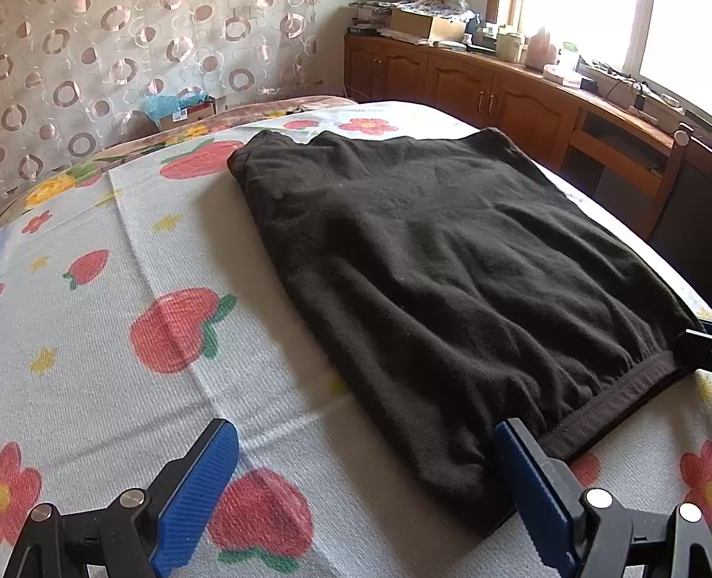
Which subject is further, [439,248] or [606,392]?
[439,248]

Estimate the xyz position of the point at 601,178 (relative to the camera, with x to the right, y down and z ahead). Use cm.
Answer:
(105.2, -52.1, 125.7)

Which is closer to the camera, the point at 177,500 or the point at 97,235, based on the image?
the point at 177,500

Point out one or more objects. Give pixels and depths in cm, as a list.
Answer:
- strawberry-print sheet [82, 349]: 14.3 cm

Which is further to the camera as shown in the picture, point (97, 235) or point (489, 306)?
point (97, 235)

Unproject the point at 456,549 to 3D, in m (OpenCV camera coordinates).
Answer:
(0.033, 0.083, 0.091)

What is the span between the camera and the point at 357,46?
179.7 centimetres

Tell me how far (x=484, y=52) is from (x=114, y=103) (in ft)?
6.14

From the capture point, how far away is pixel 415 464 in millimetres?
108

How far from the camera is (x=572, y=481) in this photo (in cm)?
6.6

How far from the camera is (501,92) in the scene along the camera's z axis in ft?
3.97

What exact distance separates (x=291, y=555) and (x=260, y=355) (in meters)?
0.08

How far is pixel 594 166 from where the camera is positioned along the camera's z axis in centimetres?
119.9

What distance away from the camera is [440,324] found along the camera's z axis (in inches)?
5.57

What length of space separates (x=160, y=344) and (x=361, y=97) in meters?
2.19

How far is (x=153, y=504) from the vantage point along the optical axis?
0.06 m

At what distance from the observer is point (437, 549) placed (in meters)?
0.09

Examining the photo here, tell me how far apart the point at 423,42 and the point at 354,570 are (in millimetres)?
1863
